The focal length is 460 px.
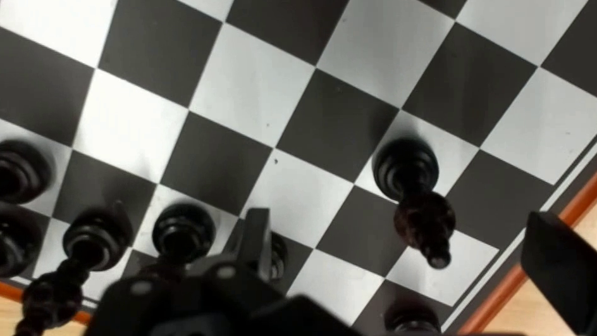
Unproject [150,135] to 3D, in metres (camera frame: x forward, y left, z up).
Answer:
(0.204, 0.064, 0.014)

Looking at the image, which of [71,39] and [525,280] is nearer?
[71,39]

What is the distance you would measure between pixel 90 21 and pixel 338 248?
0.475 ft

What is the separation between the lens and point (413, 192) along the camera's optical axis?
7.26 inches

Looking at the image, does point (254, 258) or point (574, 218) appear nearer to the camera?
point (254, 258)

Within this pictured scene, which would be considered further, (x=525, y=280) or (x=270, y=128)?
(x=525, y=280)

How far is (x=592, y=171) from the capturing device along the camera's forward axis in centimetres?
20.1

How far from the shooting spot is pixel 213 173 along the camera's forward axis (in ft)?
0.690

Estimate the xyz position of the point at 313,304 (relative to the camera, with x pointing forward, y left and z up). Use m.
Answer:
(0.095, -0.003, -0.028)

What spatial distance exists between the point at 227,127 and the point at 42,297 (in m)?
0.097

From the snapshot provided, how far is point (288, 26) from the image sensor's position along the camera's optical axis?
7.14 inches

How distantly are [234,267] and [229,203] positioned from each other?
0.338 ft

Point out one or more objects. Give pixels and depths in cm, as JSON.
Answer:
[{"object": "chess board", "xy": [250, 78], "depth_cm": 19.1}]

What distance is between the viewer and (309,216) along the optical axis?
217 mm

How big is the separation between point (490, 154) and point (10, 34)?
203 millimetres

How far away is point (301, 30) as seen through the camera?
181 mm

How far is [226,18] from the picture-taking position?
0.181 meters

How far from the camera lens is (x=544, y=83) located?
185 mm
